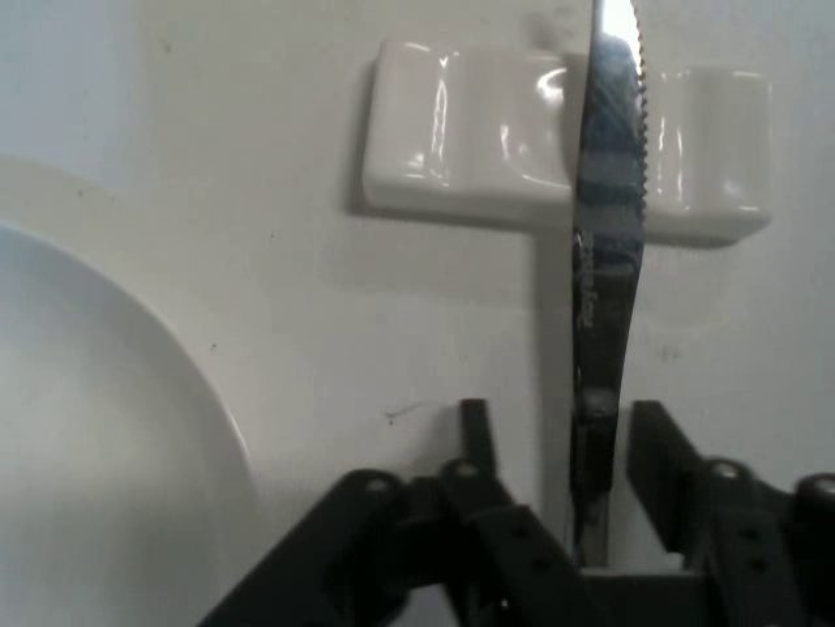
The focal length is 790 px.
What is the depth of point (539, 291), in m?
0.215
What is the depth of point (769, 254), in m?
0.217
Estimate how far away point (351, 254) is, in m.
0.214
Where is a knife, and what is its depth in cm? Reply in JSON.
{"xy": [607, 247], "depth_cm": 20.0}
